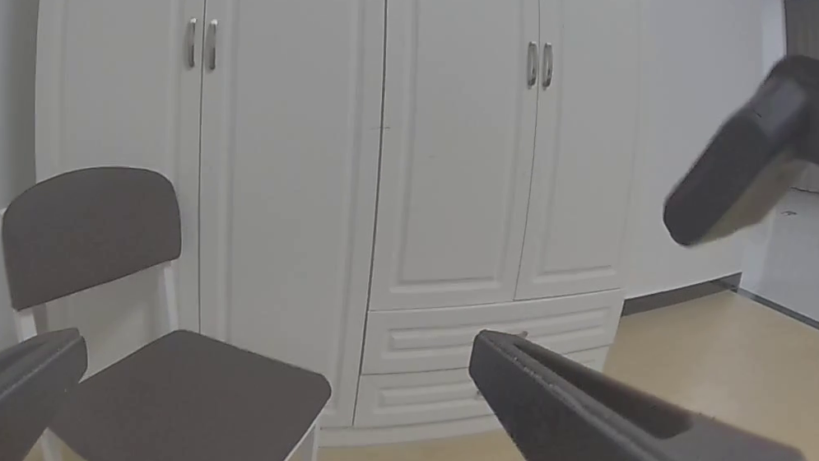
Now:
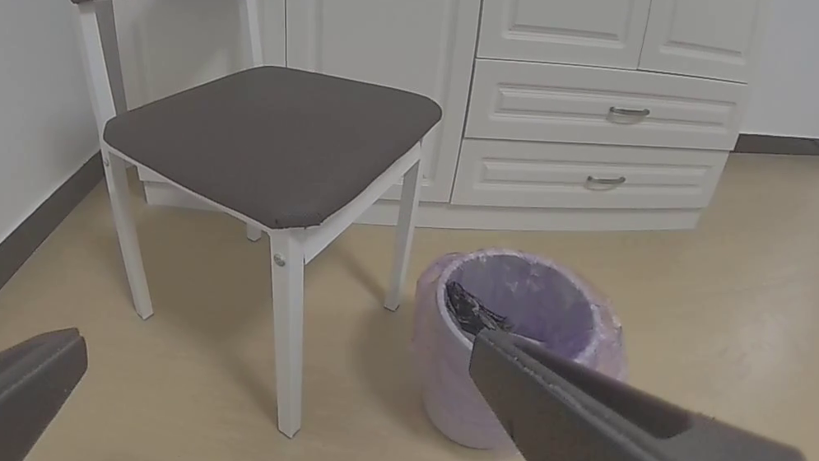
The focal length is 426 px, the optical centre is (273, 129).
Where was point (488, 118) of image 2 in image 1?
[381, 357]
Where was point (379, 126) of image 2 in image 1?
[278, 414]
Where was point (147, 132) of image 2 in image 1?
[82, 426]
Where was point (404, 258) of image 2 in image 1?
out of view
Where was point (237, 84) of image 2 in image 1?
[156, 358]
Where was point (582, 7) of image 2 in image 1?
[460, 260]
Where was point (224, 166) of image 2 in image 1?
out of view
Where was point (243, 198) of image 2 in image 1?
out of view
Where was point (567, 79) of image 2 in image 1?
[450, 318]
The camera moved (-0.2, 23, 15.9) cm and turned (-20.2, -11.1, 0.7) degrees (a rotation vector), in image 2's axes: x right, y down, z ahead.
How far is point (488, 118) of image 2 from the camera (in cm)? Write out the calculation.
In image 1: (381, 357)
Lens distortion: too large to triangulate
Depth by eye ~ 88.0 cm
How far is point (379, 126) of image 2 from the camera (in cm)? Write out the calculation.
In image 1: (278, 414)
Lens distortion: too large to triangulate
Depth by eye ~ 54.8 cm
